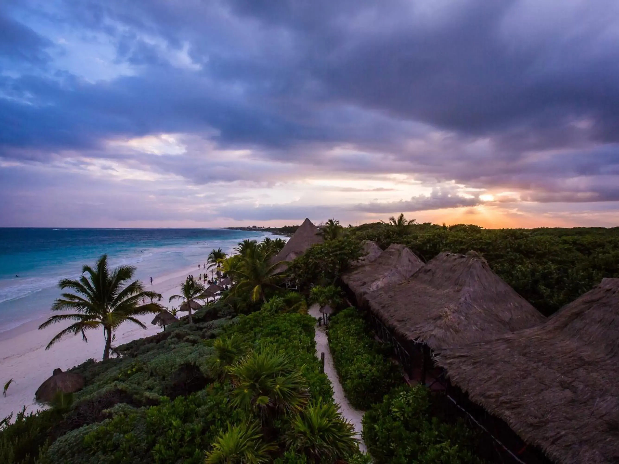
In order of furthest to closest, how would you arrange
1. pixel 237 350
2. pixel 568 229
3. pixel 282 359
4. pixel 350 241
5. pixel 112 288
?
pixel 568 229
pixel 350 241
pixel 112 288
pixel 237 350
pixel 282 359

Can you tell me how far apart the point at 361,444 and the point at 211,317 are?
13280 mm

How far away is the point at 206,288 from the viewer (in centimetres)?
2736

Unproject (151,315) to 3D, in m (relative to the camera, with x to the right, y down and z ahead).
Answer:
(-11.31, 6.04, 22.96)

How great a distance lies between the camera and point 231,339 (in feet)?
28.1

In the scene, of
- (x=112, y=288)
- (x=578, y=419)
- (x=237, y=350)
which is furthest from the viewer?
(x=112, y=288)

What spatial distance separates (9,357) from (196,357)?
13.9 m

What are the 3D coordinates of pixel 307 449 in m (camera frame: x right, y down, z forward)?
(-0.03, 3.68, 5.35)

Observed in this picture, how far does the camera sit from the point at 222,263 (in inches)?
840

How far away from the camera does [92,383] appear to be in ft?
37.0

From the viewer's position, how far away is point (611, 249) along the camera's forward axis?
44.8 feet

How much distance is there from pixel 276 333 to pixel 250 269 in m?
6.28

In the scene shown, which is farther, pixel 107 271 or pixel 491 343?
pixel 107 271

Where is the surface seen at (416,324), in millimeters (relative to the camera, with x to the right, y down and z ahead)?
(2884, 2491, 8481)

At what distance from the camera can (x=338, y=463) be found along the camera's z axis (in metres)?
5.51

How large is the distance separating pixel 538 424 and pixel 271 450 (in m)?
4.34

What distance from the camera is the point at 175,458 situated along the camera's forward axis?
18.7 ft

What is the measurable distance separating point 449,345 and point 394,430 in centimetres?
239

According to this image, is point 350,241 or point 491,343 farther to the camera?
point 350,241

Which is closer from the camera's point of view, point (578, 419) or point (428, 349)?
point (578, 419)

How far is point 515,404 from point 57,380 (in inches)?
554

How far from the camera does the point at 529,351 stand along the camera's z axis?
6273 mm

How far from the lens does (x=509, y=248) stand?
1457 centimetres
